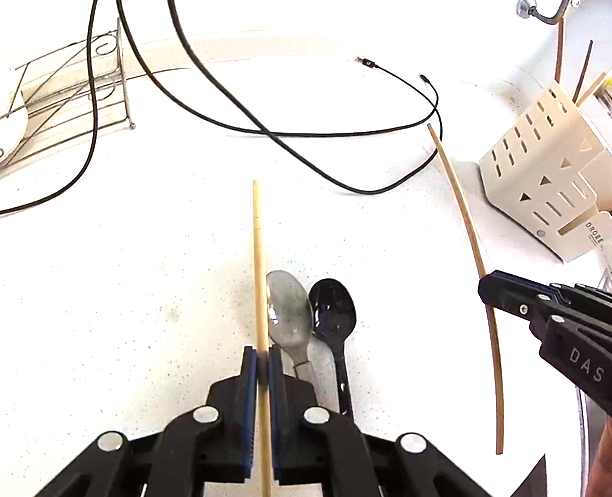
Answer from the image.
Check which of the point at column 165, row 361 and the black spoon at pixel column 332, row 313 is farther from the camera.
the black spoon at pixel column 332, row 313
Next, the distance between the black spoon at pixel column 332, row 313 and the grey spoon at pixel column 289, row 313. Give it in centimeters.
2.8 centimetres
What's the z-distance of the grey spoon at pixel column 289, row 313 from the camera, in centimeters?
18.5 centimetres
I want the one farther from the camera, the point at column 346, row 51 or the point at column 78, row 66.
the point at column 346, row 51
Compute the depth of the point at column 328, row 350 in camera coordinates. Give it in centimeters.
19.2 centimetres
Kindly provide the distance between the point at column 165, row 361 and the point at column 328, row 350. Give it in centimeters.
10.5 centimetres
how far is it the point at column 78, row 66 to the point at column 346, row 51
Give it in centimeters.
33.9 centimetres
